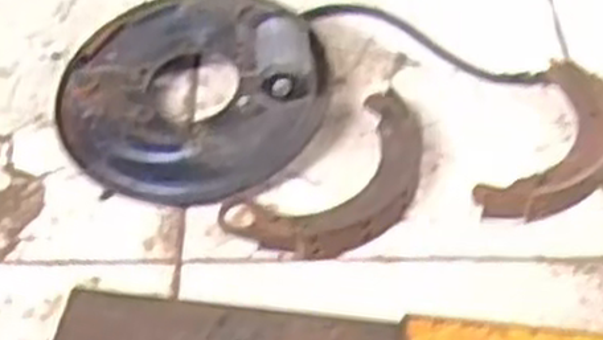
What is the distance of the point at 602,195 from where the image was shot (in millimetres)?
945

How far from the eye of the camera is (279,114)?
0.96 metres

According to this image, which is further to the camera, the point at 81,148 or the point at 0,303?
the point at 81,148

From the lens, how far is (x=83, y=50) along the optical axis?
40.65 inches

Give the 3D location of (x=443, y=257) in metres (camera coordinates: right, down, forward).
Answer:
(0.128, 0.079, 0.904)

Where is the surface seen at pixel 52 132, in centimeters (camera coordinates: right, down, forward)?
(-24.4, -3.6, 99.4)

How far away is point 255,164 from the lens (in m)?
0.95

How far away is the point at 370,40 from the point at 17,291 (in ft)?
1.50

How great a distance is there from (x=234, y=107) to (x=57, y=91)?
18.8 centimetres

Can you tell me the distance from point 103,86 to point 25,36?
14.6 centimetres

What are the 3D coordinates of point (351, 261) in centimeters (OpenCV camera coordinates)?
(4.4, 8.1, 89.6)

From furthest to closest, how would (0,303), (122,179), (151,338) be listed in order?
(122,179), (0,303), (151,338)

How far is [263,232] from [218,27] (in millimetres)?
243

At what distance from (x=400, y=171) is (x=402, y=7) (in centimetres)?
25.5

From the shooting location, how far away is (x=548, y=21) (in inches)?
43.88

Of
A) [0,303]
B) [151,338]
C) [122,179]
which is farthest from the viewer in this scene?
[122,179]

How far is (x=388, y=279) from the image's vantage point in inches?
35.06

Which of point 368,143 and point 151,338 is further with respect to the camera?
point 368,143

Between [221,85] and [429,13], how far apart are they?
0.817 feet

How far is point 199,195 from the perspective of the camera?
0.94 m

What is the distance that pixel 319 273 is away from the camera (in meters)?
0.89

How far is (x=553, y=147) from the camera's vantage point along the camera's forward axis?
39.04 inches
